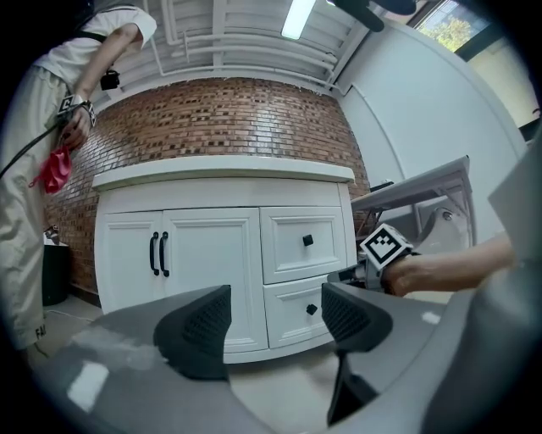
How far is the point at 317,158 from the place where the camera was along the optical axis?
1.022 meters

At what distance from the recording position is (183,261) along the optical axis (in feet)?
0.993

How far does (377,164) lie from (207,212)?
4.854ft

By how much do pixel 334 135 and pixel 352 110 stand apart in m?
0.548

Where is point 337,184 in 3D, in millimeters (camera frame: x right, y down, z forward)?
(241, -123, 438)

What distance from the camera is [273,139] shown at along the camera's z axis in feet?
3.220

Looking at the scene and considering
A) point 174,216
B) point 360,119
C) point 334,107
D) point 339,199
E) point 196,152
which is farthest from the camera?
point 334,107

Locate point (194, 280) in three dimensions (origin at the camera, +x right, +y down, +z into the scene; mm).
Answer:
(-216, 176, 299)

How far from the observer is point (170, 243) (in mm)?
303

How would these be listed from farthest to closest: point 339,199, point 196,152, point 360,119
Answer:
point 360,119 → point 196,152 → point 339,199

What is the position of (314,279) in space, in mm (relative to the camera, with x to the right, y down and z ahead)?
(128, 189, 358)

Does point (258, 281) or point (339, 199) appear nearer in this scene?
point (258, 281)

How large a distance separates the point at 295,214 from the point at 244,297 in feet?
0.923

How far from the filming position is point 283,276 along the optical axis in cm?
34.4

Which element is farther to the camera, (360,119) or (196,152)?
(360,119)

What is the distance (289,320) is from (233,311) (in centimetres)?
16.7

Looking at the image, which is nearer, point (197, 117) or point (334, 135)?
point (197, 117)

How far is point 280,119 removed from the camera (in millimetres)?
1044

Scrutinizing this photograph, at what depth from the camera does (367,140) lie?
3.457ft

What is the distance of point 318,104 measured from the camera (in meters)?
1.207

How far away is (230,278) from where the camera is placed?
12.60 inches

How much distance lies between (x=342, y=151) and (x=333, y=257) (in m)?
1.188

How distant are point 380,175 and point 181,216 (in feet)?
4.968
